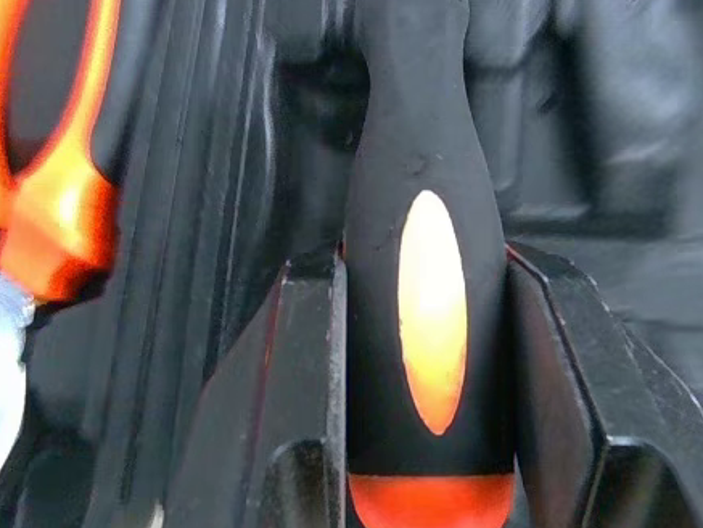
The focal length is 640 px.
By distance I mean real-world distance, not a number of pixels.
Question: Distance, pixel column 510, row 150 to pixel column 415, row 374? Tell me briefly.
Answer: roughly 60 millimetres

Question: Distance, pixel column 248, row 401 to pixel column 438, row 181? Tell me briefly.
Answer: roughly 37 millimetres

Question: Distance, pixel column 171, row 126 to pixel column 624, row 227? Tell me briefly.
Answer: roughly 86 millimetres

